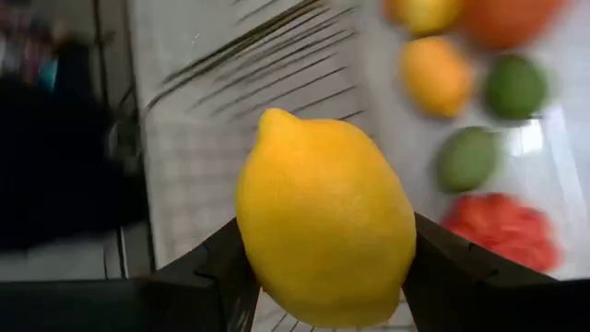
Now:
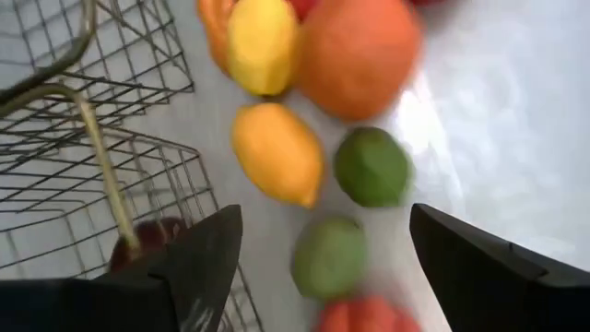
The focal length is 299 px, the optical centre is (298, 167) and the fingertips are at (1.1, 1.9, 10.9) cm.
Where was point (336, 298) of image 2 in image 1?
[466, 192]
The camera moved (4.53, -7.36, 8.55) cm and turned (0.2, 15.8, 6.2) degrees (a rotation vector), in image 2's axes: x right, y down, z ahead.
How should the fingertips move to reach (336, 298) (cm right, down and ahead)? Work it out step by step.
In image 1: (466, 192)
Lens distortion: small
With the camera's turn undone = (466, 192) rotated by (-0.2, -15.8, -6.2) degrees = (372, 178)
Disparity in y = 178 - 298 = -120 px
Pixels from centre = 178 - 167 = 11 px
Depth = (focal length · move down - pixels from centre · move ahead) / disparity = (299 · (-7.36) - 11 · 8.55) / (-120) = (-2200.64 - 94.05) / (-120) = -2294.69 / (-120) = 19.1 cm
Right of the camera = (x - centre x) · depth / focal length = (336 - 298) · 19.1 / 299 = 2.4 cm
Down from the camera = (y - centre y) · depth / focal length = (298 - 167) · 19.1 / 299 = 8.4 cm
Offset = (right, down, depth) - fingertips = (2.4, 8.4, 19.1) - (1.1, 1.9, 10.9) = (1.3, 6.5, 8.2) cm
Between the fingers? no
